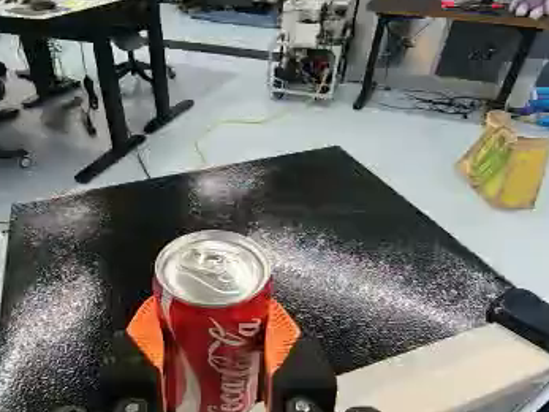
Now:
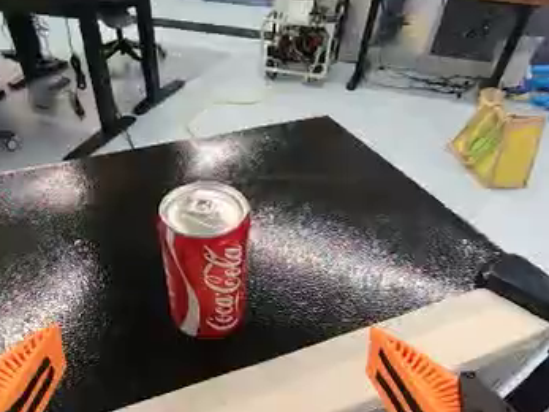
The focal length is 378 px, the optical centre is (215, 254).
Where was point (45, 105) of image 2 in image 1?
[57, 124]
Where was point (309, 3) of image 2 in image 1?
[316, 27]
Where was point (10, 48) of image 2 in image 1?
[25, 69]
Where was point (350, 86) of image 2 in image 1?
[356, 106]
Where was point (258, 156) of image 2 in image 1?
[270, 187]
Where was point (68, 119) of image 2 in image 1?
[80, 138]
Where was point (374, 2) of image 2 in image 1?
[379, 25]
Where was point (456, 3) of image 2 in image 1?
[460, 27]
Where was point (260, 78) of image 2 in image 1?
[267, 98]
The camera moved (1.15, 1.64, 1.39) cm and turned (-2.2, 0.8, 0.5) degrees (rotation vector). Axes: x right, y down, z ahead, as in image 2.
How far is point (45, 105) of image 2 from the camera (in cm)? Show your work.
Match in image 1: (57, 124)
Lens distortion: small
With the camera's turn undone = (57, 124) rotated by (2.2, -0.8, -0.5) degrees = (47, 108)
Parallax in y = 108 - 105 = 3 px, too small to triangulate
Depth ≈ 256.0 cm
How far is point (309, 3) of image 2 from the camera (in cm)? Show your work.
Match in image 1: (316, 27)
Lens distortion: small
With the camera's turn undone = (316, 27) rotated by (2.2, -0.8, -0.5) degrees = (311, 7)
Parallax in y = 7 - 3 = 4 px, too small to triangulate
Depth ≈ 253.3 cm
